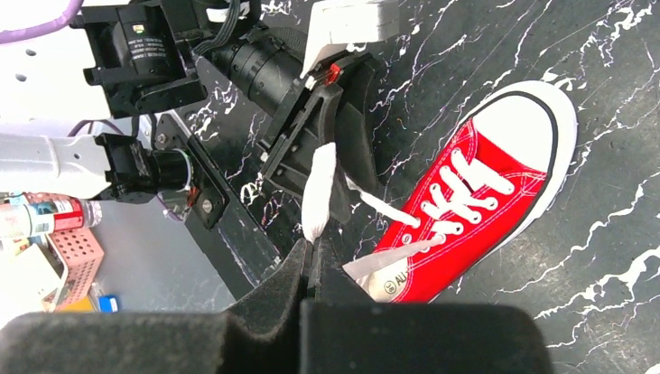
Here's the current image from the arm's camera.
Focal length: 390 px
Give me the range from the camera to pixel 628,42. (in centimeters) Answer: 27.1 centimeters.
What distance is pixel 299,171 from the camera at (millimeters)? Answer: 320 millimeters.
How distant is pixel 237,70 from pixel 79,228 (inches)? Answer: 27.4 inches.
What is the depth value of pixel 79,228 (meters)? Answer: 0.817 meters.
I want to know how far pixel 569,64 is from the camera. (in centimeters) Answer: 29.4 centimeters.
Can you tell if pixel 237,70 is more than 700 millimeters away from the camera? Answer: No.
